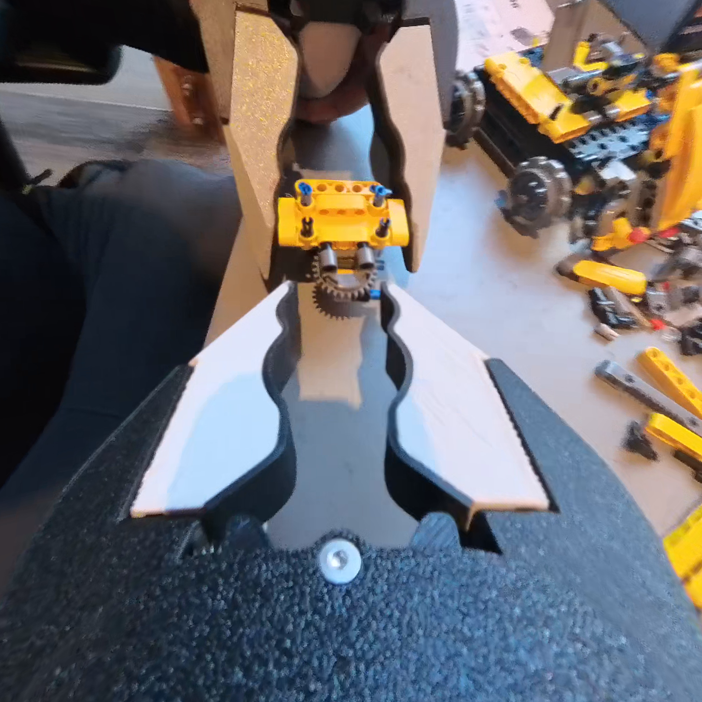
(1) Compute the depth of the spot at pixel column 583, row 404 in camera coordinates.
Solution: 189 mm
(2) The spot at pixel column 315, row 6 closer than 200 mm to the lens?
Solution: Yes
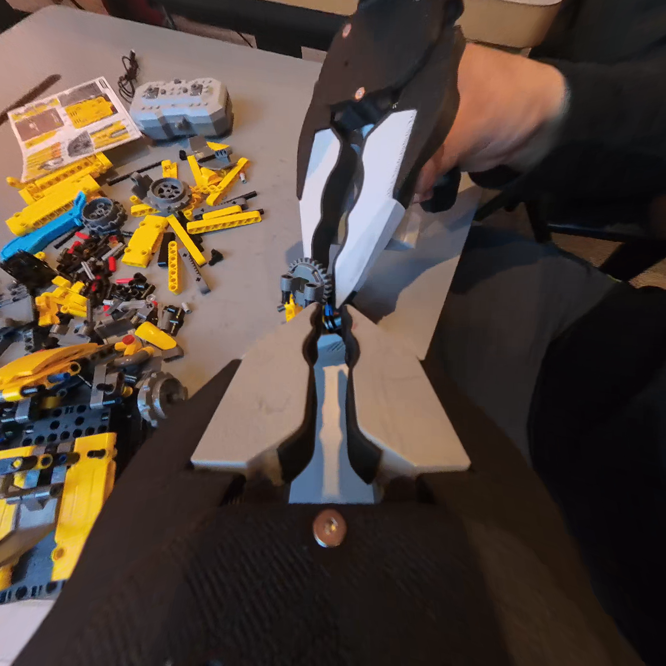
(3) Compute the depth of the spot at pixel column 357, row 467 in camera coordinates.
Solution: 77 mm
(4) The spot at pixel column 58, row 355 closer than 80 mm to the lens?
Solution: No
